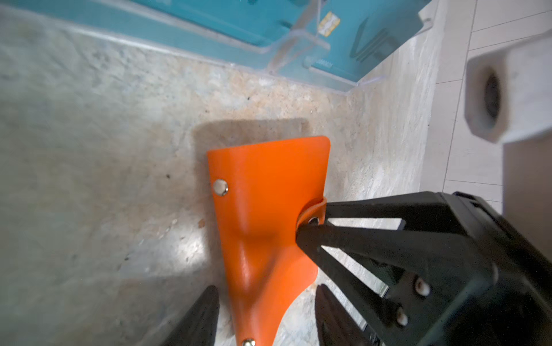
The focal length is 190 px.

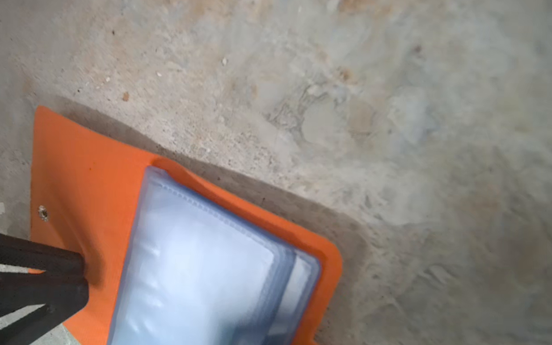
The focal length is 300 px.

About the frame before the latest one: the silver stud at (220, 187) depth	7.9 cm
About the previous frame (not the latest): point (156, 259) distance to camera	7.6 cm
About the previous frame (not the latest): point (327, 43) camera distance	9.7 cm
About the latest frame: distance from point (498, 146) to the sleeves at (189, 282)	9.5 cm
